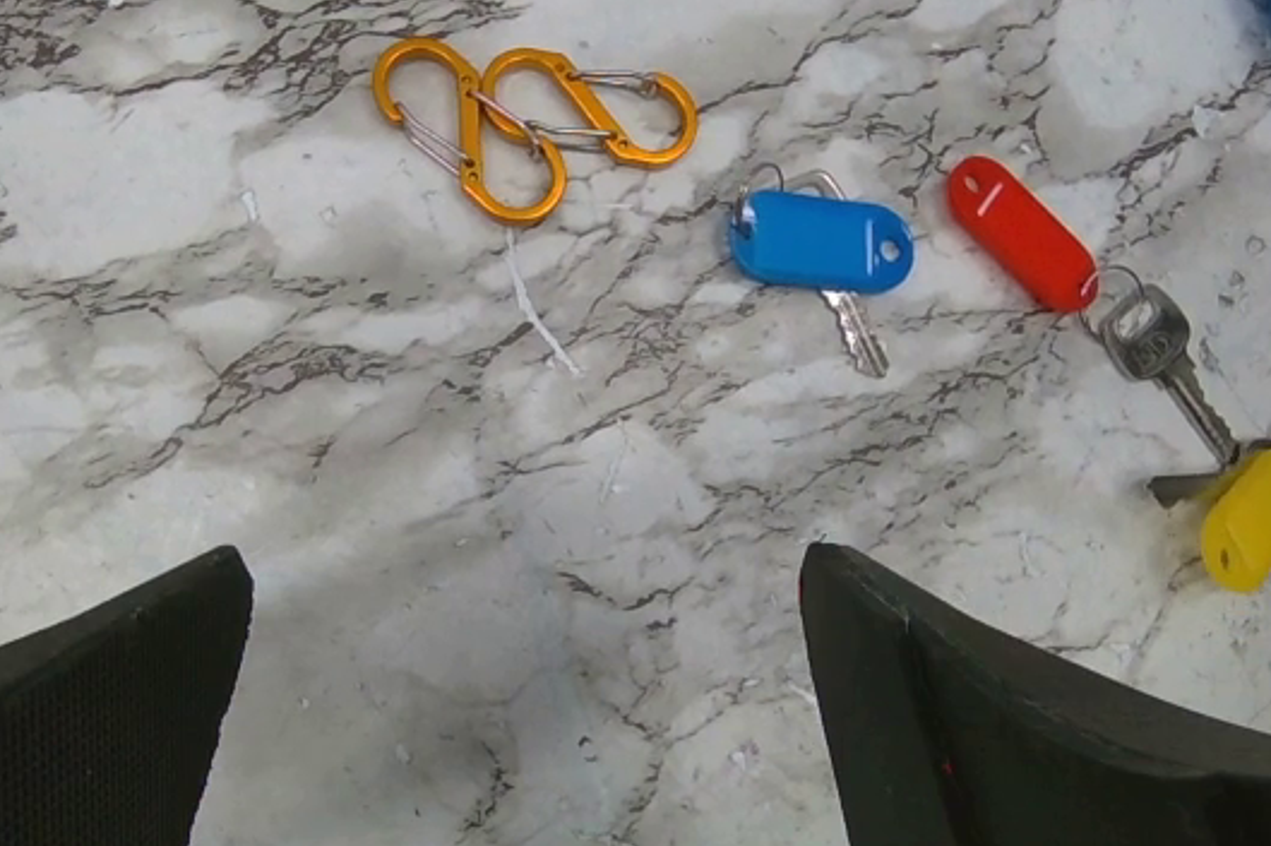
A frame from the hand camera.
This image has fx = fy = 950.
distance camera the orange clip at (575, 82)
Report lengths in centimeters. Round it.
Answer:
The orange clip at (575, 82) sits about 22 centimeters away.
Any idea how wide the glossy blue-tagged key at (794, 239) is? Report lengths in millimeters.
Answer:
Somewhere near 22 millimeters.
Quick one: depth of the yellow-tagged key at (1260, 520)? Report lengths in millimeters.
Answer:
I'd say 237 millimeters.
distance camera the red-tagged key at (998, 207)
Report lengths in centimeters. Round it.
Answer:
Roughly 23 centimeters.
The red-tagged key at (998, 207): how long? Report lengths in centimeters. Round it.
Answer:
Estimated 5 centimeters.
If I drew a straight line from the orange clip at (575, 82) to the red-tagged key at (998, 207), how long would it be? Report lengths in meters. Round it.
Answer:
That's roughly 0.11 meters.
